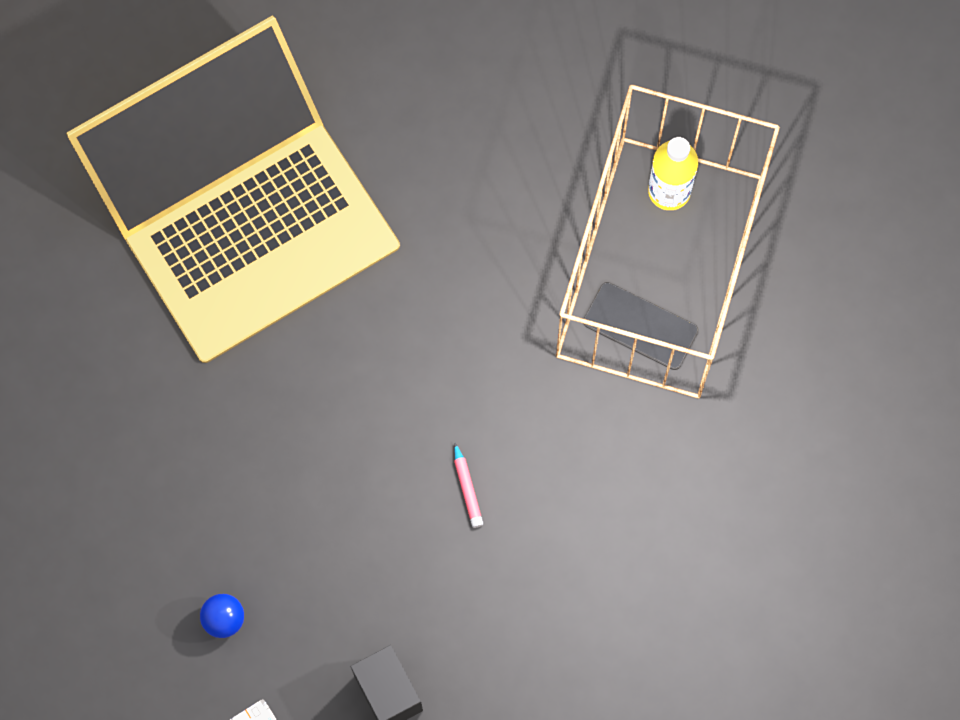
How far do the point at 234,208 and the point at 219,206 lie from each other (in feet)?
0.071

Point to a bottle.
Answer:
(672, 174)

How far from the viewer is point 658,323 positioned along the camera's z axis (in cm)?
321.4

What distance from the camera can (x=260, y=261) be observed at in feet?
10.620

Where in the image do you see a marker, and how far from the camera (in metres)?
[467,489], 3.141 metres

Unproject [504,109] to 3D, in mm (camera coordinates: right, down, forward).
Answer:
(35, -363, 3313)

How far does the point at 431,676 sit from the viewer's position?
308.5 cm

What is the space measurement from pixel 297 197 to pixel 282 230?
0.176 feet

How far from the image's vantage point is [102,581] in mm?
3122

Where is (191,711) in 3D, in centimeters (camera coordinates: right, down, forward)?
(-38.8, 47.2, 307.3)

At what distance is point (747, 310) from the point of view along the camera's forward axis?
3.227 meters

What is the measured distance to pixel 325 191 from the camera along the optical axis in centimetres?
326.6

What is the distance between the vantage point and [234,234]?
3247 mm

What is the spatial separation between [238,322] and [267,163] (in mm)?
241

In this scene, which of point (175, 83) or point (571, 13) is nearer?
point (175, 83)

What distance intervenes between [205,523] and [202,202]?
46.5 cm

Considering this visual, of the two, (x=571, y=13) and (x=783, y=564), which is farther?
(x=571, y=13)

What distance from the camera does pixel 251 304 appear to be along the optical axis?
126.75 inches
